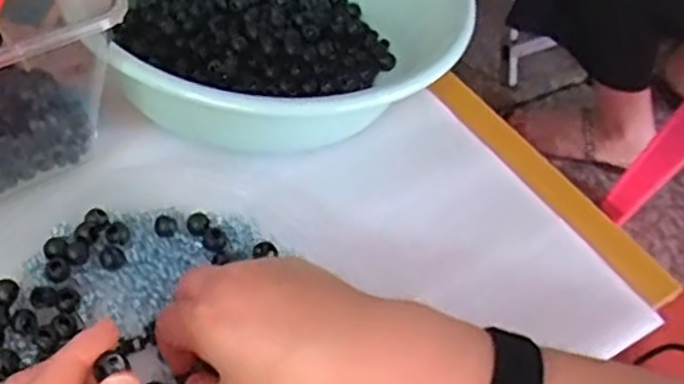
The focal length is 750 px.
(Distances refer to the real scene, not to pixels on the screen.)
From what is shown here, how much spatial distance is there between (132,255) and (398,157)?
0.237 metres

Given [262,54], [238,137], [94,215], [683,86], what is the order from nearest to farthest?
[94,215] < [238,137] < [262,54] < [683,86]

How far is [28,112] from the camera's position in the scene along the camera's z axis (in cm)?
46.2

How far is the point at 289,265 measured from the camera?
1.291ft

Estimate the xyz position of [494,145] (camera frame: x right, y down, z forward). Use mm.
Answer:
(117, -37, 637)

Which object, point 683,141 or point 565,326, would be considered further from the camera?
point 683,141

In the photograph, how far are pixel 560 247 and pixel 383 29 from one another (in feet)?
0.759

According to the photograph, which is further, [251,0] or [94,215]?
[251,0]

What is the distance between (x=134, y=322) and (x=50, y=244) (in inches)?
2.85

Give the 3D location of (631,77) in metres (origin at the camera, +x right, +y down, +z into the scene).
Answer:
(0.465, -0.192, 1.359)

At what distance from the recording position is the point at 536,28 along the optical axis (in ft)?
4.650

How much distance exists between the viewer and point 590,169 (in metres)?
1.444

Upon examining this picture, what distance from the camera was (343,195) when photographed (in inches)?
22.60

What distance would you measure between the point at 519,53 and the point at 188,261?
3.776 feet

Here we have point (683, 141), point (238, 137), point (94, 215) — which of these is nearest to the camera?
point (94, 215)

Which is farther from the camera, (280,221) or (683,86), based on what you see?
(683,86)

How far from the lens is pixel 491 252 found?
567 millimetres

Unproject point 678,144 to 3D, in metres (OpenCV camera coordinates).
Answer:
(0.525, -0.078, 1.340)

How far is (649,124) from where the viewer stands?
145.0 cm

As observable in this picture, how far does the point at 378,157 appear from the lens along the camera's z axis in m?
0.608

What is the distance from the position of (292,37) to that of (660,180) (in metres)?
0.974

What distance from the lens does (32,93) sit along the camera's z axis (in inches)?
19.56

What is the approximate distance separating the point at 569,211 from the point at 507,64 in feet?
3.282
